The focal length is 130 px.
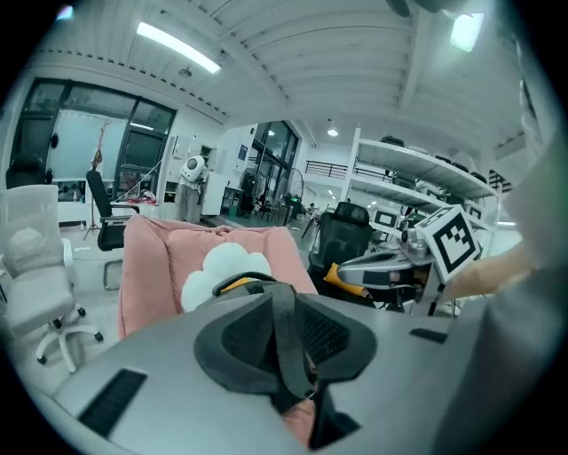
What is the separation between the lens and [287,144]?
587.1cm

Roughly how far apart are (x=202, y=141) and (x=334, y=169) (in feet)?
19.02

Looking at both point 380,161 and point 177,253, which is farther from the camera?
point 380,161

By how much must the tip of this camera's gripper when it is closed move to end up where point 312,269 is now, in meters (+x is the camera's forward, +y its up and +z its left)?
(1.041, -0.333, -0.249)

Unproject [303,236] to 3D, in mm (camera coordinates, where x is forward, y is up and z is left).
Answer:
(3235, -252, -464)

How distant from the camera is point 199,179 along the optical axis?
1985 millimetres

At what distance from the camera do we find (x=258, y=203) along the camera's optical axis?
4896 millimetres

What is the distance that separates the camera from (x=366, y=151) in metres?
1.36

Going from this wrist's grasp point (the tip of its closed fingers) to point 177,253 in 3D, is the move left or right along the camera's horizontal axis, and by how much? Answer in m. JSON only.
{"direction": "left", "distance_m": 0.343}

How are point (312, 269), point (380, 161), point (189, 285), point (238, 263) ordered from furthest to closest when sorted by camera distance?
1. point (380, 161)
2. point (312, 269)
3. point (238, 263)
4. point (189, 285)

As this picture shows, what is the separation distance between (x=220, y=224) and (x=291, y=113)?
111.23 inches

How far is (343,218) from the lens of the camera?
1176 millimetres

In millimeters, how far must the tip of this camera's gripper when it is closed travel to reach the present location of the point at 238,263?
366

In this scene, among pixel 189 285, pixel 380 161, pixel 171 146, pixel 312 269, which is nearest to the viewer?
pixel 189 285

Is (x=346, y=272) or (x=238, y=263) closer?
(x=346, y=272)

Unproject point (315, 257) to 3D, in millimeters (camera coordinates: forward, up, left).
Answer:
(897, -212, -217)

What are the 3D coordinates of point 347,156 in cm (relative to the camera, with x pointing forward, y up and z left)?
(565.5, 335.2, -304.2)

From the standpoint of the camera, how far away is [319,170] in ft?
21.61

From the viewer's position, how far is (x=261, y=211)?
4860mm

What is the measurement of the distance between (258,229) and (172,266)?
0.37 meters

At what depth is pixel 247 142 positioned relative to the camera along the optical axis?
150.30 inches

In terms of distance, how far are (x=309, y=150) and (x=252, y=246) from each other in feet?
24.78

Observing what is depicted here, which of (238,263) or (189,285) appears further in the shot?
(238,263)

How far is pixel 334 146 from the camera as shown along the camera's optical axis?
5.91 meters

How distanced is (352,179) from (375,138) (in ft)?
14.23

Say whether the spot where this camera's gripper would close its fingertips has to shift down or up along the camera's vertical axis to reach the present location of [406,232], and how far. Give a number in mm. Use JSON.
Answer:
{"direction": "up", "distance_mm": 44}

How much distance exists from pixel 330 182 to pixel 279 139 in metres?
3.17
